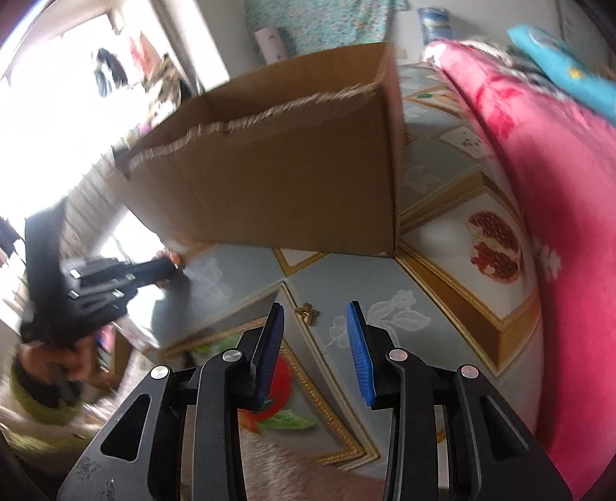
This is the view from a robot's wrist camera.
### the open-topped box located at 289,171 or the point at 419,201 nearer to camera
the open-topped box located at 289,171

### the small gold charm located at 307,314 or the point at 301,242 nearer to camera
the small gold charm located at 307,314

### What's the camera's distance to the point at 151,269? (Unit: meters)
I'd estimate 0.193 m.

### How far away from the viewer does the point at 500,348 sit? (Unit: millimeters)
Somewhere near 96 mm.

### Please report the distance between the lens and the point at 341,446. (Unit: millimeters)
I'd estimate 96 mm.

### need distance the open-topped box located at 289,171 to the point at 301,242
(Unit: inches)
I get 2.6 in.

